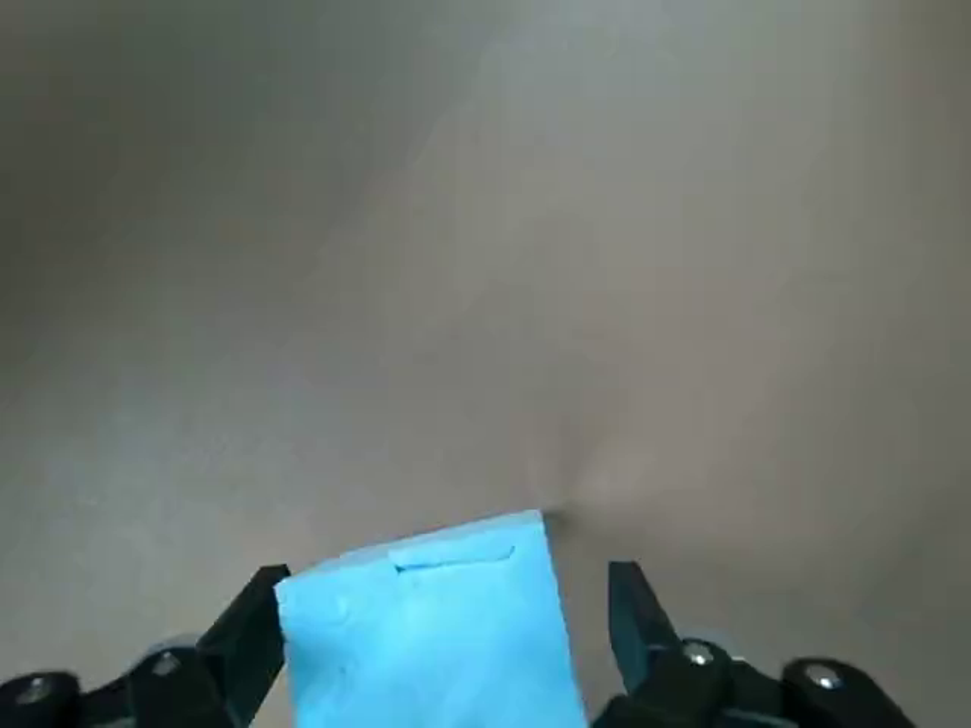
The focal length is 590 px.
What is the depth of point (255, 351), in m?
0.19
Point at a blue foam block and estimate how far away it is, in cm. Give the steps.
Position in the image: (436, 630)
Edge pixels: (289, 675), (562, 617)
Size in the image = sqrt((562 - 289)**2 + (675 - 617)**2) = 279 px
Actual size ~ 5.8 cm
Distance = focal length * actual size / size in the image = 590 * 5.8 / 279 = 12.3 cm
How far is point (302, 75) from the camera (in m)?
0.21
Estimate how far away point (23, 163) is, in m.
0.21
